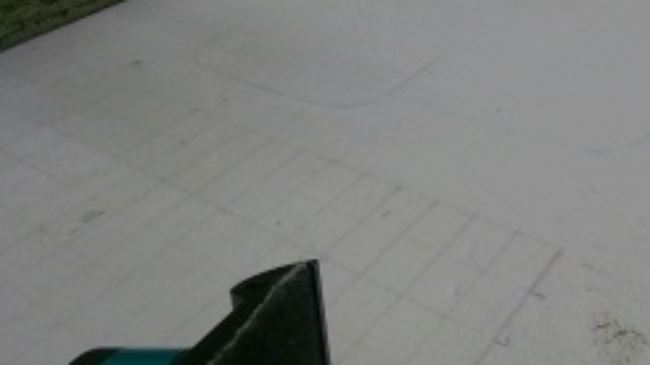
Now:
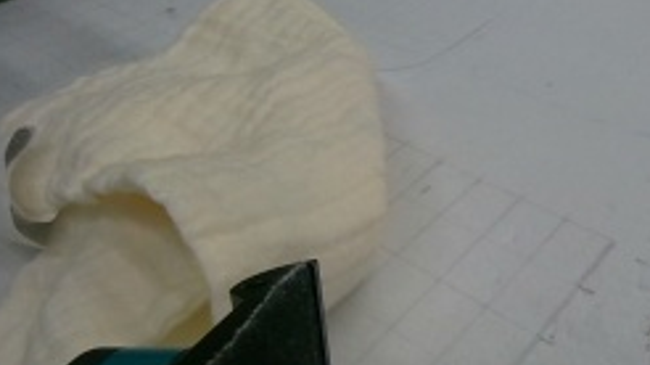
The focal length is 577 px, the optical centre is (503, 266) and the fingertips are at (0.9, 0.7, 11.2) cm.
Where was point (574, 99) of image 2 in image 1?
[521, 122]
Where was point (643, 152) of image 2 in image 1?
[586, 166]
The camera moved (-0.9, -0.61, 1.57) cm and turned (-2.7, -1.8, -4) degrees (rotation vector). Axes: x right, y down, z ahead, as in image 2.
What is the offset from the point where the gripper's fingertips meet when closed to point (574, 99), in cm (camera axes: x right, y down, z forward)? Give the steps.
Same point in image 1: (521, 122)
Lens distortion: small
With the camera's turn undone = (521, 122) rotated by (2.7, 1.8, 4) degrees = (551, 95)
Disparity in x = 551 - 574 = -23 px
Pixels from centre = 551 - 503 = 48 px
Depth = (focal length * move right - pixels from centre * move ahead) / disparity = (577 * (-0.9) - 48 * 1.57) / (-23) = (-519.3 - 75.36) / (-23) = -594.66 / (-23) = 25.9 cm
Right of the camera = (x - centre x) * depth / focal length = (574 - 503) * 25.9 / 577 = 3.2 cm
Down from the camera = (y - centre y) * depth / focal length = (99 - 266) * 25.9 / 577 = -7.5 cm
Offset = (right, down, depth) - fingertips = (3.2, -7.5, 25.9) - (0.9, 0.7, 11.2) = (2.3, -8.2, 14.7) cm
Between the fingers? no
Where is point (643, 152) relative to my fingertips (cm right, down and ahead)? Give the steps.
Same point in image 1: (586, 166)
Lens distortion: small
With the camera's turn undone = (586, 166) rotated by (2.7, 1.8, 4) degrees = (613, 144)
Disparity in x = 613 - 643 = -30 px
Pixels from centre = 613 - 503 = 110 px
Depth = (focal length * move right - pixels from centre * move ahead) / disparity = (577 * (-0.9) - 110 * 1.57) / (-30) = (-519.3 - 172.7) / (-30) = -692 / (-30) = 23.1 cm
Right of the camera = (x - centre x) * depth / focal length = (643 - 503) * 23.1 / 577 = 5.6 cm
Down from the camera = (y - centre y) * depth / focal length = (152 - 266) * 23.1 / 577 = -4.6 cm
Offset = (right, down, depth) - fingertips = (5.6, -4.6, 23.1) - (0.9, 0.7, 11.2) = (4.7, -5.3, 11.9) cm
Between the fingers? no
